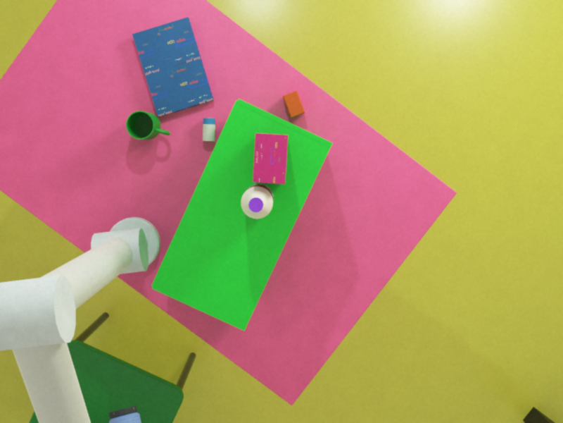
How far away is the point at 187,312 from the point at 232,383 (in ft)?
3.30

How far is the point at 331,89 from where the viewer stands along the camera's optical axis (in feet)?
9.40

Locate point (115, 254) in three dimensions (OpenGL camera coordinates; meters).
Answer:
(-0.368, -0.094, -1.638)

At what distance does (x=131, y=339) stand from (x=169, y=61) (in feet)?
4.50

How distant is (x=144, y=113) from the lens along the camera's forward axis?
199.2cm

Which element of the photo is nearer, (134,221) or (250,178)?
(250,178)

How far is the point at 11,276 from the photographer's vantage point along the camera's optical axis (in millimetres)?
2925

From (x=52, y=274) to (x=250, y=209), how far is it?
42.9 cm

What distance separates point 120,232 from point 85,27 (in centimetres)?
57.9

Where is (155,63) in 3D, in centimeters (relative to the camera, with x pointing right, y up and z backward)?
(-33.5, 39.2, -196.1)

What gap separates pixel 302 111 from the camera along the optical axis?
6.384 feet

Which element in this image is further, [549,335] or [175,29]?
[549,335]

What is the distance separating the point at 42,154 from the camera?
2007 mm

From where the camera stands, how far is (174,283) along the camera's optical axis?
171.7 cm

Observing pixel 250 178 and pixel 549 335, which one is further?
pixel 549 335

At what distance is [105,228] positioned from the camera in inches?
79.66

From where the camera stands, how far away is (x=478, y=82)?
286.2cm

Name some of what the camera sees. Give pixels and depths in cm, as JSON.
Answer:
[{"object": "box", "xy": [270, 158], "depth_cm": 152.7}, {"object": "mug", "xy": [144, 125], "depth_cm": 199.6}]
